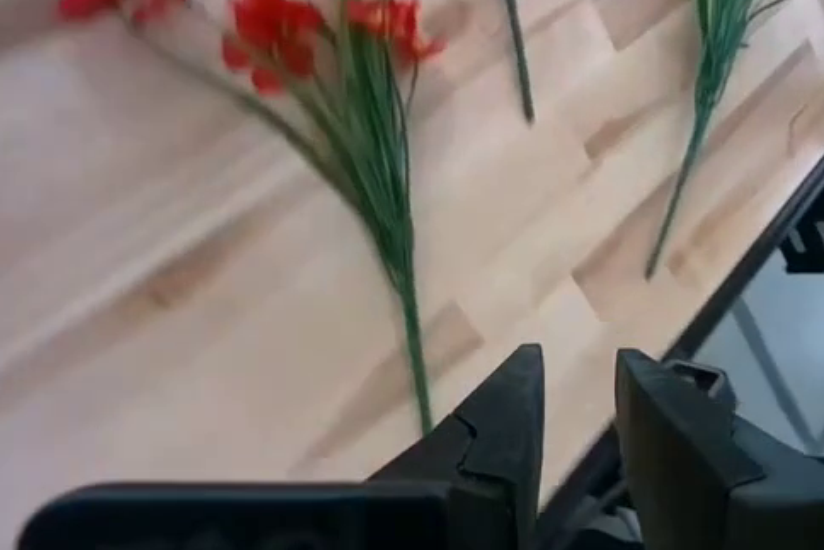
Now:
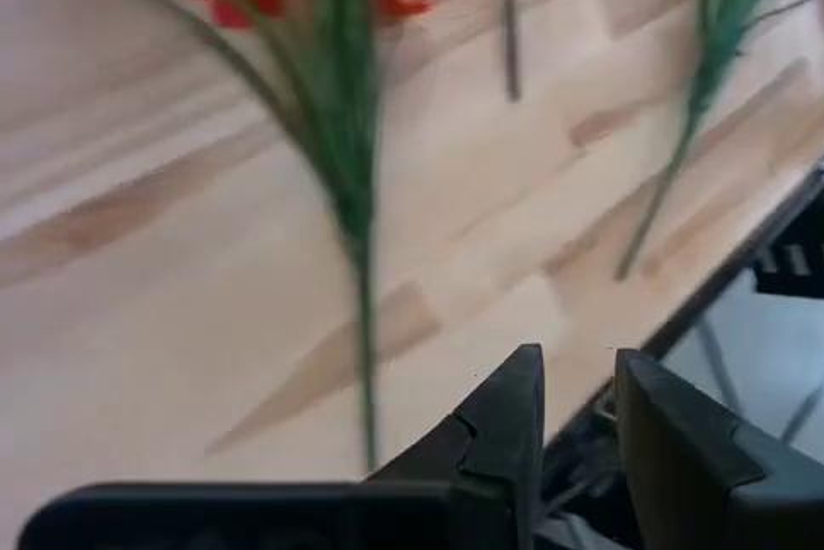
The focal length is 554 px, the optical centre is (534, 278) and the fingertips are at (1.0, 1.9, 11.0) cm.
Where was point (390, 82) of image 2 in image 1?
[415, 120]
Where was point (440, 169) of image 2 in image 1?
[467, 194]
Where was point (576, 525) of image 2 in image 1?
[631, 518]
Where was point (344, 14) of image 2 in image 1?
[366, 65]
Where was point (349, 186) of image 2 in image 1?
[386, 221]
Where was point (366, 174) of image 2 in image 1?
[401, 208]
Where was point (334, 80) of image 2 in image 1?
[362, 127]
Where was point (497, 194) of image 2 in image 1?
[523, 211]
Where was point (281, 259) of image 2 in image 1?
[334, 294]
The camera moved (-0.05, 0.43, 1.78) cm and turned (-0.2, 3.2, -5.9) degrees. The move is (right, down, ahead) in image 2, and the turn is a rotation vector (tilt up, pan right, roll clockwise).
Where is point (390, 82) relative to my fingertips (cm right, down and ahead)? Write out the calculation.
In image 1: (415, 120)
Lens distortion: small
With the camera's turn undone = (415, 120) rotated by (0.2, -3.2, 5.9) degrees = (399, 103)
Parallax in y = 103 - 82 = 21 px
Pixels from centre = 103 - 278 = -175 px
Depth = (focal length * move down - pixels from centre * move ahead) / parallax = (554 * 0.43 - (-175) * 1.78) / 21 = (238.22 - (-311.5)) / 21 = 549.72 / 21 = 26.2 cm
Right of the camera ≈ -6.9 cm
Down from the camera ≈ -9.4 cm
Offset = (right, down, depth) - fingertips = (-6.9, -9.4, 26.2) - (1.0, 1.9, 11.0) = (-7.9, -11.3, 15.2) cm
Between the fingers? no
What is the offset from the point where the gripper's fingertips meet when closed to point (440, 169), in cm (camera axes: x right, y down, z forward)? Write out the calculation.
In image 1: (467, 194)
Lens distortion: small
With the camera's turn undone = (467, 194) rotated by (0.2, -3.2, 5.9) degrees = (445, 183)
Parallax in y = 183 - 169 = 14 px
Pixels from centre = 183 - 278 = -95 px
Depth = (focal length * move down - pixels from centre * move ahead) / parallax = (554 * 0.43 - (-95) * 1.78) / 14 = (238.22 - (-169.1)) / 14 = 407.32 / 14 = 29.1 cm
Right of the camera = (x - centre x) * depth / focal length = (440 - 534) * 29.1 / 554 = -4.9 cm
Down from the camera = (y - centre y) * depth / focal length = (169 - 278) * 29.1 / 554 = -5.7 cm
Offset = (right, down, depth) - fingertips = (-4.9, -5.7, 29.1) - (1.0, 1.9, 11.0) = (-5.9, -7.6, 18.1) cm
Between the fingers? no
